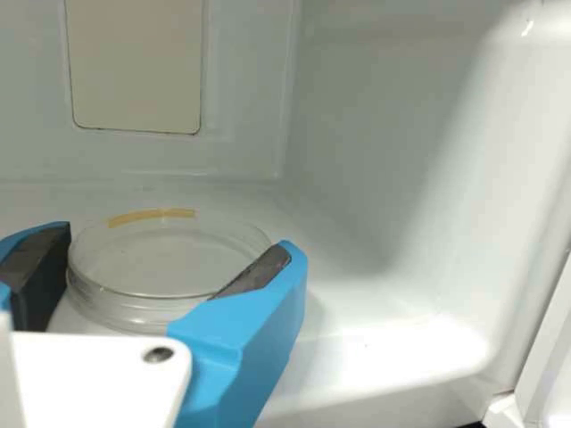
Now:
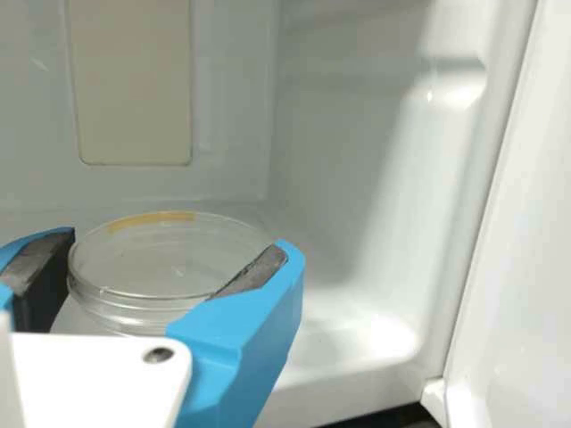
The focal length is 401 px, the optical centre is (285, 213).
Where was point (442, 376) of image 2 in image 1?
[513, 391]
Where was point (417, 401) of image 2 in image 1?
[478, 421]
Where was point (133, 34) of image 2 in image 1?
out of view
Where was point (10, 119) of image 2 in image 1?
out of view
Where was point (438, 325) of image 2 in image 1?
[514, 331]
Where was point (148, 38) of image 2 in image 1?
out of view
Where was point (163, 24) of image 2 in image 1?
out of view
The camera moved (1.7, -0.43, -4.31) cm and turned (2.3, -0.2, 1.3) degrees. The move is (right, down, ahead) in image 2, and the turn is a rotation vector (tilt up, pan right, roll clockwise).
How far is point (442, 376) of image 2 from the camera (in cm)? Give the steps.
Match in image 1: (513, 391)
Lens distortion: small
Without the rotation = (513, 391) rotated by (-2.3, 0.2, -1.3) degrees = (523, 406)
Disparity in x = 523 - 442 = 81 px
Pixels from centre = 523 - 285 = 238 px
Depth = (focal length * move right - pixels from centre * move ahead) / disparity = (401 * 1.7 - 238 * (-4.31)) / 81 = (681.7 - (-1025.78)) / 81 = 1707.48 / 81 = 21.1 cm
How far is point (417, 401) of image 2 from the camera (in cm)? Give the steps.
Match in image 1: (478, 421)
Lens distortion: small
Without the rotation = (478, 421) rotated by (-2.3, 0.2, -1.3) degrees = (489, 438)
Disparity in x = 489 - 417 = 72 px
Pixels from centre = 489 - 285 = 204 px
Depth = (focal length * move right - pixels from centre * move ahead) / disparity = (401 * 1.7 - 204 * (-4.31)) / 72 = (681.7 - (-879.24)) / 72 = 1560.94 / 72 = 21.7 cm
